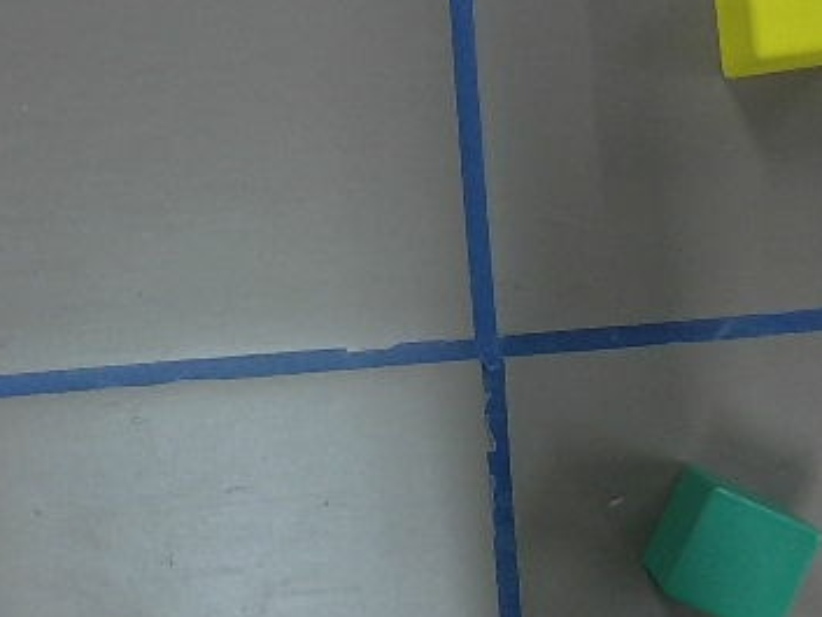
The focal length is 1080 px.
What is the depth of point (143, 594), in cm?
49.3
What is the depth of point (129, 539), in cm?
49.0
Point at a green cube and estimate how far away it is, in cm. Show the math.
Position in the image: (725, 550)
Edges: (662, 522), (800, 584)
Apparent size = sqrt((800 - 662)**2 + (584 - 522)**2) = 151 px
Physical size ~ 6.0 cm
Depth = focal length * physical size / apparent size = 1080 * 6.0 / 151 = 42.9 cm
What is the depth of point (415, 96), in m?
0.468
